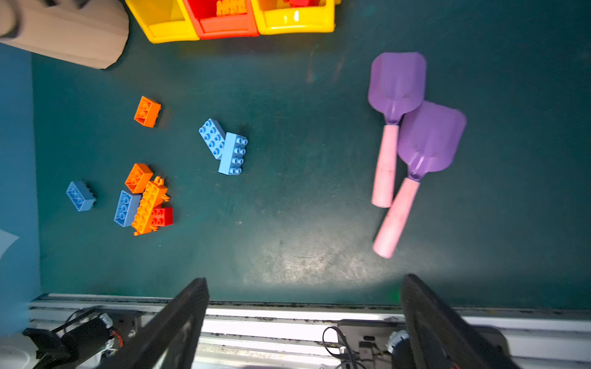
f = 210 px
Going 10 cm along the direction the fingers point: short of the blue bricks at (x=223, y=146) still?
Yes
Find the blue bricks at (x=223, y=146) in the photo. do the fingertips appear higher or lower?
Lower
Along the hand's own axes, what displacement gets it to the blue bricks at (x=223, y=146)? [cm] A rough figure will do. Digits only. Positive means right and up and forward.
(-11, -3, 26)
